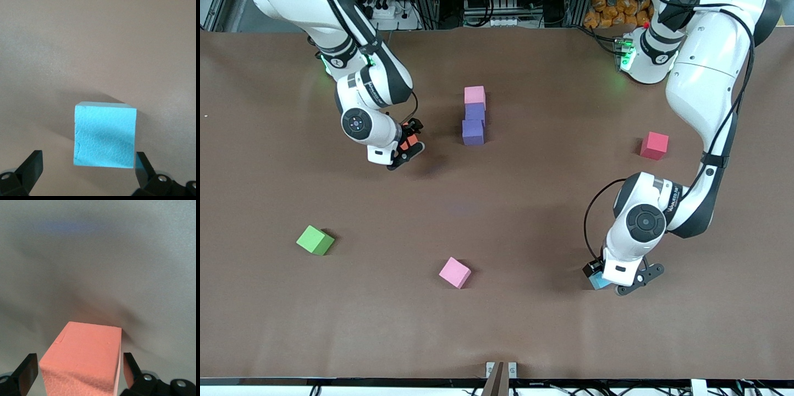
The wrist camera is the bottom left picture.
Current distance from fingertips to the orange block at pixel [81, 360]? 4.4 centimeters
